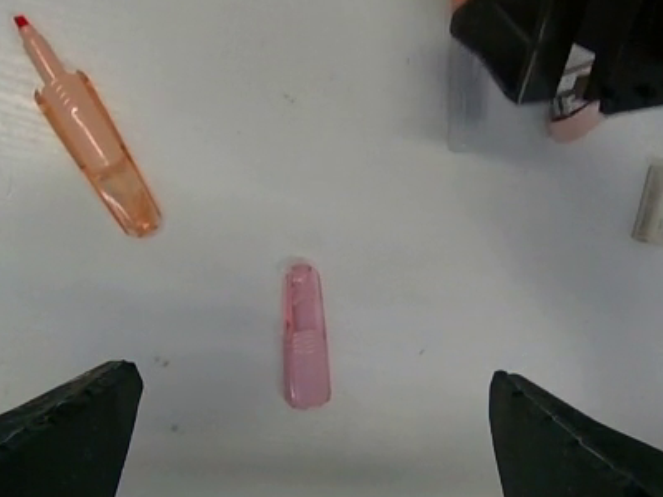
distance camera to the surface at x=0, y=131 ... 31.6 cm
nearest to cam (the surface at x=527, y=110|the surface at x=110, y=121) ... the surface at x=110, y=121
the surface at x=658, y=148/the surface at x=266, y=234 closer to camera ... the surface at x=266, y=234
distance between the surface at x=527, y=110 and the surface at x=516, y=347 ... 15.9 cm
distance from camera to the translucent pink highlighter located at x=304, y=335 ... 37.6 cm
the surface at x=516, y=347 depth from viewpoint ... 44.7 cm
